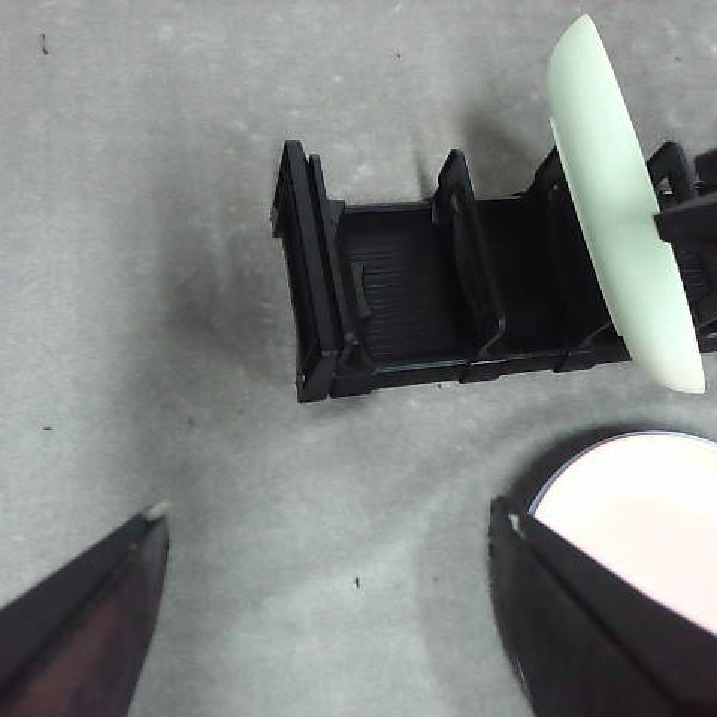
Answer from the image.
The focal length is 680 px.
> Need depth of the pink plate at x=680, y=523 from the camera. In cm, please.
40.1
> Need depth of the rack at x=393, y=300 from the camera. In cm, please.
41.3
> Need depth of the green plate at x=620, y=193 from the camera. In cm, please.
28.0
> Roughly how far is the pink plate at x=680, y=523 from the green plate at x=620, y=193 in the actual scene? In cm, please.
22.2
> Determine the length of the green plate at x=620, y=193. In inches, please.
6.8
